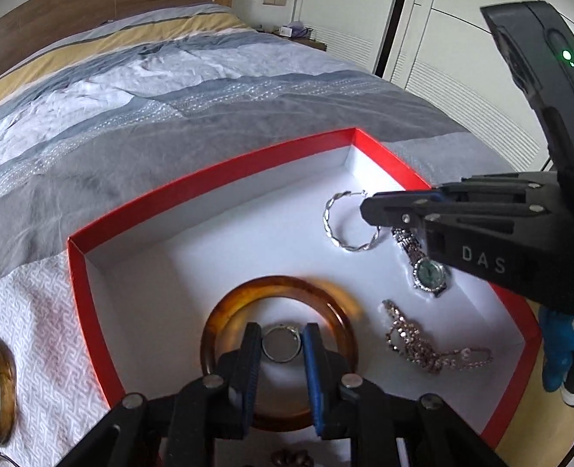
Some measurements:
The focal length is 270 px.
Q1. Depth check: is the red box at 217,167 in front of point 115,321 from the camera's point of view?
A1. No.

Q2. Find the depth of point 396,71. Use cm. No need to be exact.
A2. Approximately 108 cm.

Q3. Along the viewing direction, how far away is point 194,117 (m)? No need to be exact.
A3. Approximately 0.26 m.

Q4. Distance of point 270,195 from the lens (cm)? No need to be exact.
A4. Approximately 18 cm.

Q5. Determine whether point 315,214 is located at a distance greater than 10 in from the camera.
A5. No.

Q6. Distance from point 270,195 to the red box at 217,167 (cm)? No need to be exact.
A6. Approximately 5 cm.

